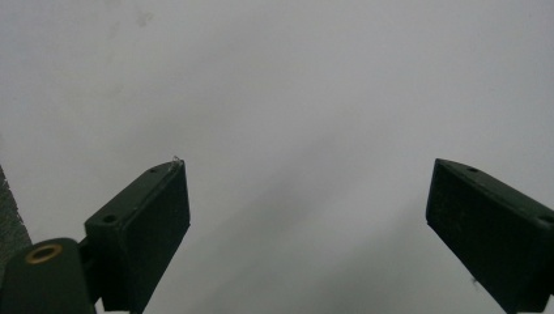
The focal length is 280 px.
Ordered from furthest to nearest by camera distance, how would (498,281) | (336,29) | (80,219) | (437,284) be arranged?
(336,29)
(80,219)
(437,284)
(498,281)

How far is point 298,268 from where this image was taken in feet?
0.46

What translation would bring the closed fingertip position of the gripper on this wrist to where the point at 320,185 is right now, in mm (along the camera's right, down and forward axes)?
(14, 7, 39)

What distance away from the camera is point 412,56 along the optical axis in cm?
17.0

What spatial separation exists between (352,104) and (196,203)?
0.341 feet

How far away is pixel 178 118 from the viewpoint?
0.17 metres

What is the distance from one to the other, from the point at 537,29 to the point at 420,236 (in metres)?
0.15

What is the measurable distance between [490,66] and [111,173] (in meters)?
0.23

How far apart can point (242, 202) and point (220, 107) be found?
0.06 m

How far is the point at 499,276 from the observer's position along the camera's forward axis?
0.230 ft

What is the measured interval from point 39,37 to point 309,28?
18.3cm

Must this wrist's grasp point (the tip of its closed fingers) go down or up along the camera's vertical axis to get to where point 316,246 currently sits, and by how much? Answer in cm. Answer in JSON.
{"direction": "down", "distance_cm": 3.8}

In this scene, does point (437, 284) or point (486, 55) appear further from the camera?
point (486, 55)

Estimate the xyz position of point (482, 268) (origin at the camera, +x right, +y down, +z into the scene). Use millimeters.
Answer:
(55, 30, 76)

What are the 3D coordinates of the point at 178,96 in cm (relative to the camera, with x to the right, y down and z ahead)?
(-6.1, -3.7, 17.4)

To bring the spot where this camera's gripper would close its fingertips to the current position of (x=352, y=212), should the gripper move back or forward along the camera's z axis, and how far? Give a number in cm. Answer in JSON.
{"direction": "forward", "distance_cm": 3.3}

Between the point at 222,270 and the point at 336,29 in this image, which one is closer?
the point at 222,270

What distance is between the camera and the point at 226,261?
145mm

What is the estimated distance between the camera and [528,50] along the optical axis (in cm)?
16.8

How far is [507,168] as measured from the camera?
14.8 cm

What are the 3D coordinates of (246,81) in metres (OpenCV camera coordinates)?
(-0.019, -0.046, 0.174)

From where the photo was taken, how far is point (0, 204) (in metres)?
0.16

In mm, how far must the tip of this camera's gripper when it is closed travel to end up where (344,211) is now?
47

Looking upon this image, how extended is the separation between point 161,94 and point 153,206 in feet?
0.40

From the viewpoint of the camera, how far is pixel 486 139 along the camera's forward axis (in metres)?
0.15

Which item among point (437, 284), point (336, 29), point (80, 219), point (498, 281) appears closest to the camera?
point (498, 281)

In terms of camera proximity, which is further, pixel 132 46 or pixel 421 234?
pixel 132 46
